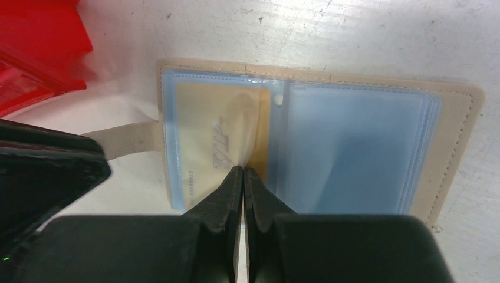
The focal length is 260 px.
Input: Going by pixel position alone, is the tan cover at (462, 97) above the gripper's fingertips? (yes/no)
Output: Yes.
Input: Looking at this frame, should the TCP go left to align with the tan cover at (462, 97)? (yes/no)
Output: No.
